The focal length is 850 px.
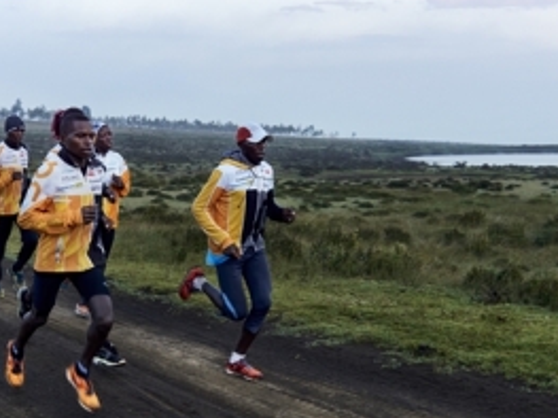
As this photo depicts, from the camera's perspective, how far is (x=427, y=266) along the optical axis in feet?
45.6

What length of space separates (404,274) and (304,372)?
19.1 feet

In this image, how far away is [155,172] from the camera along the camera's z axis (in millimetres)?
56661

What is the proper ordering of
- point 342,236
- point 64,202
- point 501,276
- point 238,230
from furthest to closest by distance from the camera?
1. point 342,236
2. point 501,276
3. point 238,230
4. point 64,202

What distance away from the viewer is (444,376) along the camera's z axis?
23.0ft

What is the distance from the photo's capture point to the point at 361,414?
19.6 ft

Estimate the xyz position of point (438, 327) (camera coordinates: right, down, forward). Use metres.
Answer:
(1.58, 1.20, 8.77)

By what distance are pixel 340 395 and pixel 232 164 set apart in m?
1.99

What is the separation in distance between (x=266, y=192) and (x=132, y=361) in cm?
190

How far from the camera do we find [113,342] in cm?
794

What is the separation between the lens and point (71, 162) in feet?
19.3

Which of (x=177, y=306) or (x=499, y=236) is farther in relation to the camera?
(x=499, y=236)

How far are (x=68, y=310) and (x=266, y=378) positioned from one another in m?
3.37

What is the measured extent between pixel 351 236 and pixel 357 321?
29.8 feet

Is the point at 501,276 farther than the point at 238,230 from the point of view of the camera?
Yes

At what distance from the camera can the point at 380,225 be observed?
928 inches

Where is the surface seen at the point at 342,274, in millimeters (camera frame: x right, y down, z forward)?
(927, 978, 12782)

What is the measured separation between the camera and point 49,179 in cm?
581

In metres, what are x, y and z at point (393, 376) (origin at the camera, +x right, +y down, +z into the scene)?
(0.91, 1.36, 6.99)

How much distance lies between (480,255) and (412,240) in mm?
2096

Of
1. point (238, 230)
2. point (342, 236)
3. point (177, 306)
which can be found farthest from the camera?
point (342, 236)

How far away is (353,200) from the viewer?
33515 mm

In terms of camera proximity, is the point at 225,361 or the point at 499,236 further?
the point at 499,236
